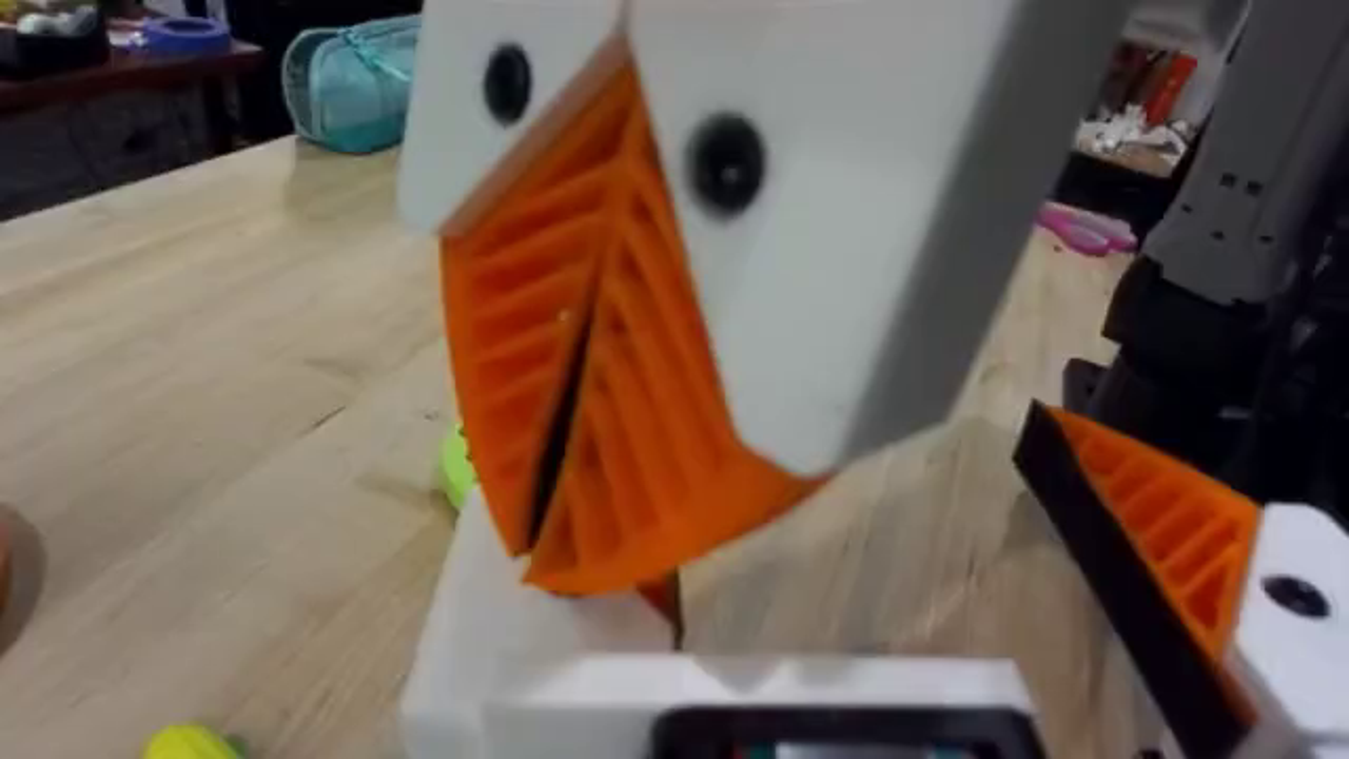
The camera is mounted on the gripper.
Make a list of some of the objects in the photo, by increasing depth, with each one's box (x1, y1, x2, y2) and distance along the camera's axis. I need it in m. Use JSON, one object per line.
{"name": "yellow-green object", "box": [441, 424, 478, 510], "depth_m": 0.356}
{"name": "teal mesh pouch", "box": [282, 15, 419, 154], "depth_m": 0.677}
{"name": "pink plastic object", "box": [1037, 205, 1136, 257], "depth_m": 0.795}
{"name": "blue tape roll", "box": [141, 17, 232, 55], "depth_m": 1.404}

